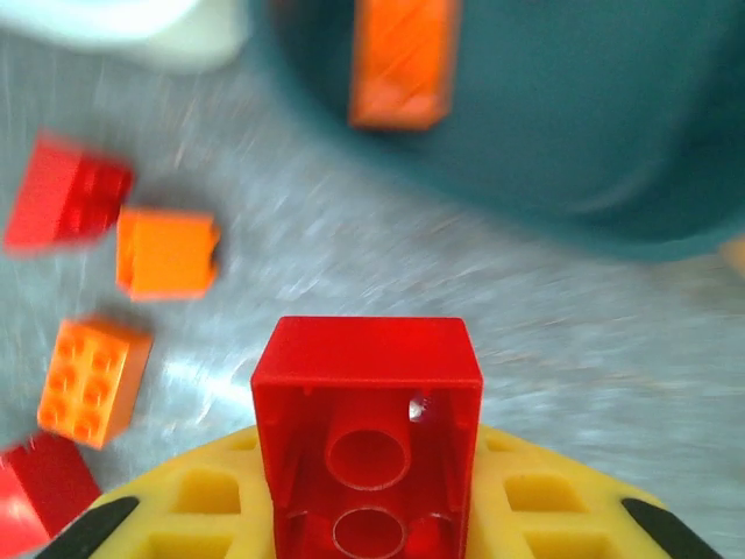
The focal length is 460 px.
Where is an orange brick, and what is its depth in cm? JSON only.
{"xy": [402, 64], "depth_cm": 17.1}
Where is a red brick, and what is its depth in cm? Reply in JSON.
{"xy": [368, 396], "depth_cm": 6.3}
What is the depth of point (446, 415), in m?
0.064
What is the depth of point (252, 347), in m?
0.205
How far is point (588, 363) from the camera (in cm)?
19.2
